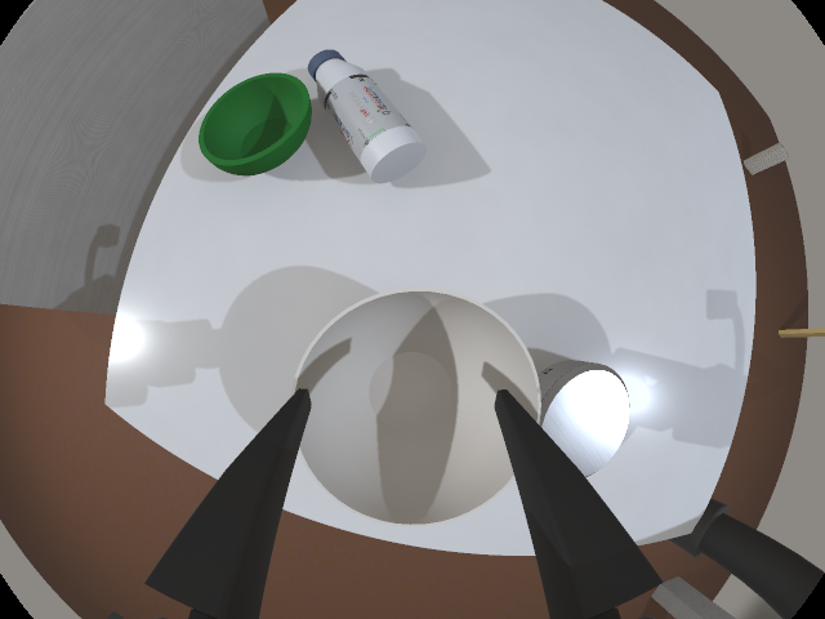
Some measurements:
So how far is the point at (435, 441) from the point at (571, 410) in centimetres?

9.0 cm

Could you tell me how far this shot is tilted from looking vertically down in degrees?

6 degrees

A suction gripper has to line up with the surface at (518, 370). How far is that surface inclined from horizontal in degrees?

79 degrees

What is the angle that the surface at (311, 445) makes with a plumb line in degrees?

9 degrees

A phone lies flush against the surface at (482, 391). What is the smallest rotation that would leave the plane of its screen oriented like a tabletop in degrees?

53 degrees

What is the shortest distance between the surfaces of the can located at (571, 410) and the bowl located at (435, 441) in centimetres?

2.1 cm

